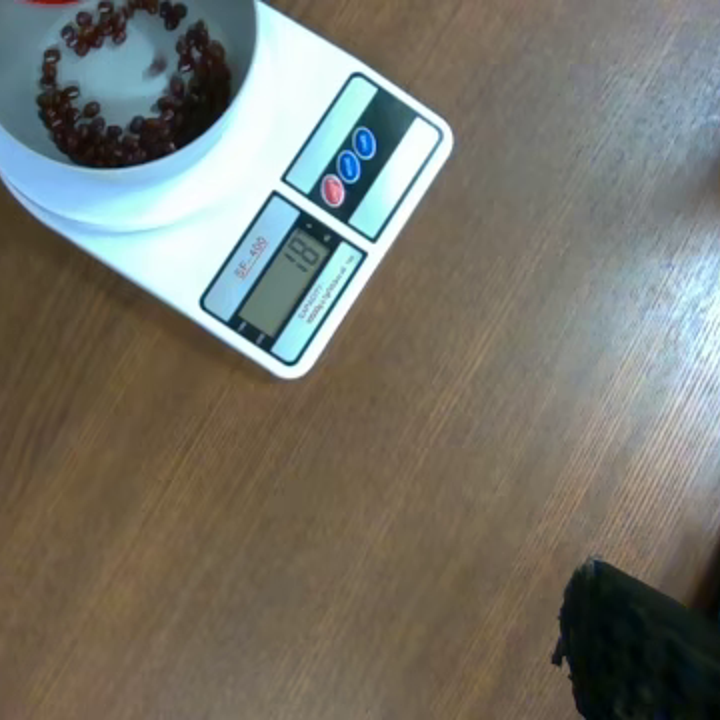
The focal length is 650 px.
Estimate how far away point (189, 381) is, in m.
0.329
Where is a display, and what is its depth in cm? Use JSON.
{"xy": [291, 273], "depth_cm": 31.5}
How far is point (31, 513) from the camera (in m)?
0.324
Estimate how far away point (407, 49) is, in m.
0.346
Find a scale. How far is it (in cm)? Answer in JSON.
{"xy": [251, 239], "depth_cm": 31.4}
